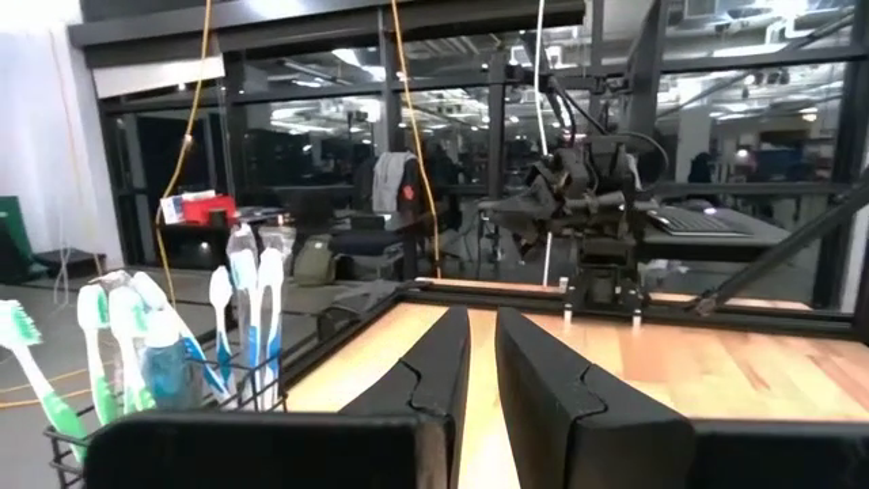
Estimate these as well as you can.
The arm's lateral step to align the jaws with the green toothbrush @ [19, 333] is twenty-seven centimetres to the left.
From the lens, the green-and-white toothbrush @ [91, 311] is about thirty centimetres away.
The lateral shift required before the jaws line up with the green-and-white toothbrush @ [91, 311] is twenty-five centimetres to the left.
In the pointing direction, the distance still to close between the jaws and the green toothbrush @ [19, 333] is fourteen centimetres.
